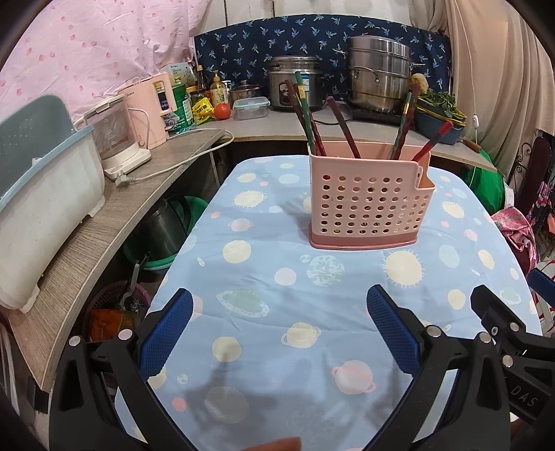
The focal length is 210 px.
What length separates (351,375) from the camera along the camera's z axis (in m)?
0.18

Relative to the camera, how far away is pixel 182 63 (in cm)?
84.1

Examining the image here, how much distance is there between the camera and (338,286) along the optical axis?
268 millimetres

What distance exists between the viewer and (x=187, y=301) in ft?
0.33

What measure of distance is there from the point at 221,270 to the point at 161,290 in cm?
10.4

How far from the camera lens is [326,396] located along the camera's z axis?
0.540 ft

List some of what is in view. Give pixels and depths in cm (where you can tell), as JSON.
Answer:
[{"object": "rice cooker", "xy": [295, 83]}, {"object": "wooden counter", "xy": [114, 222], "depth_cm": 30.7}, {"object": "clear kettle", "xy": [118, 135]}, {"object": "blue planet-print tablecloth", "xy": [270, 263], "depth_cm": 30.6}, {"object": "steel steamer", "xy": [378, 79], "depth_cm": 58.6}, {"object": "white dish bin", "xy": [38, 201]}]

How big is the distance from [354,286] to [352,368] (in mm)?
111

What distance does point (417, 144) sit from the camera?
564mm

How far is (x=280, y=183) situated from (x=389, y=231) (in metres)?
0.27

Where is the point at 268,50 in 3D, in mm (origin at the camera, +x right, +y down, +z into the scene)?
(-53, -933, 857)

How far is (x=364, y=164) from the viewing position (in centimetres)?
22.3

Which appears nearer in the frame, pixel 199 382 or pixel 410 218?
pixel 199 382

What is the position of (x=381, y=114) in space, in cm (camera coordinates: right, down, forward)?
(40.4, -43.3, 68.1)

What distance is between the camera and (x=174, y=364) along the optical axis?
196 mm

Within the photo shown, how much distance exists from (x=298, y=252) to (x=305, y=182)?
20.3 centimetres

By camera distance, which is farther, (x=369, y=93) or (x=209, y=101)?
(x=209, y=101)

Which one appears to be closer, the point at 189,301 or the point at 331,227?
the point at 189,301
